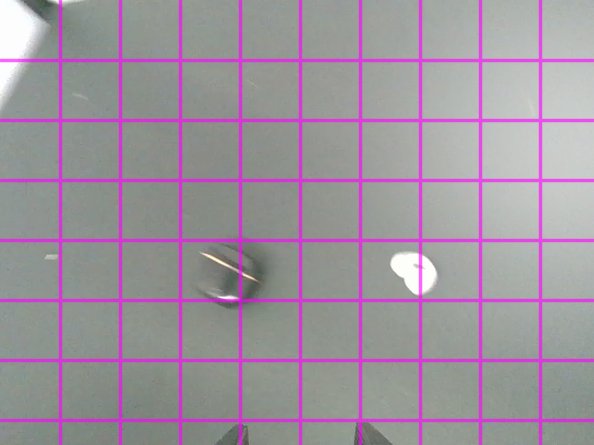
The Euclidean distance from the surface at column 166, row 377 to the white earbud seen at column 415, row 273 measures 20.6 cm.
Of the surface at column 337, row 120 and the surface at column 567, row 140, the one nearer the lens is the surface at column 567, row 140.
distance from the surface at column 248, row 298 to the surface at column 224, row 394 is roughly 7.1 cm
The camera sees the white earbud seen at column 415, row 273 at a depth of 27.0 cm.
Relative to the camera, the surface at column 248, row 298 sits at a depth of 30.5 cm.
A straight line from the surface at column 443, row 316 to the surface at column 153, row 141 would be 33.1 cm long.
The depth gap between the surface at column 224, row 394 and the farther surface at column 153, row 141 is 13.5 cm.
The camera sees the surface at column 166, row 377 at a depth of 31.2 cm.
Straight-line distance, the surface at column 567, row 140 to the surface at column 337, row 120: 16.7 cm.
